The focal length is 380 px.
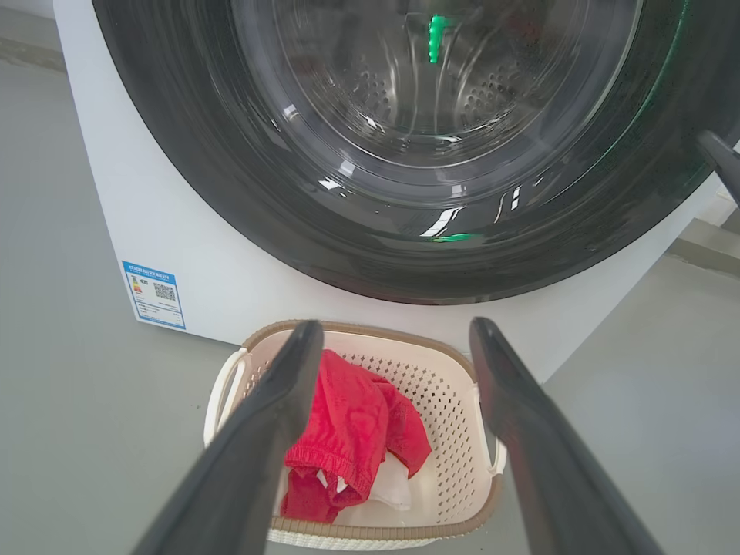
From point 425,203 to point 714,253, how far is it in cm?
126.7

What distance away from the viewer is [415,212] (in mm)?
364

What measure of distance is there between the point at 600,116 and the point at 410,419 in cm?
36.7

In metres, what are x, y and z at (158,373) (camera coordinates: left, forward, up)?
(0.285, 0.522, -0.130)

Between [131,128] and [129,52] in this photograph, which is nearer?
[129,52]

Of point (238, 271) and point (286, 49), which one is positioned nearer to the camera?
point (286, 49)

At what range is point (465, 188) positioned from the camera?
35.8cm

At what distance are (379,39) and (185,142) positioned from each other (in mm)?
187

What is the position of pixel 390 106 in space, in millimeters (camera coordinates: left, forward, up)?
(-19, 348, 161)

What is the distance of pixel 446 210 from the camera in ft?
1.18

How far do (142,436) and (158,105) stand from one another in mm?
377

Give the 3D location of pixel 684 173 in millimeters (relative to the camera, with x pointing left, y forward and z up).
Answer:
(-238, 260, 78)

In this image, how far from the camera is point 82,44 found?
0.31 meters

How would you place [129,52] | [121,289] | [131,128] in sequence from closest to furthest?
[129,52], [131,128], [121,289]

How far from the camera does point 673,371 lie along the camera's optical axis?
2.394 feet

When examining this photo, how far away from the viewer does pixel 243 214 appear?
355mm

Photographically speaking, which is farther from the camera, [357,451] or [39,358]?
[39,358]

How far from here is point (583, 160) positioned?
11.34 inches

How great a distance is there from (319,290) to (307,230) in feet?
0.38

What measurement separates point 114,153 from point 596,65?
44.2cm

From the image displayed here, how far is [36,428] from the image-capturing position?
44.4 cm

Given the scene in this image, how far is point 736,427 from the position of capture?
649mm

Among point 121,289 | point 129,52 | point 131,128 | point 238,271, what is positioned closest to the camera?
point 129,52
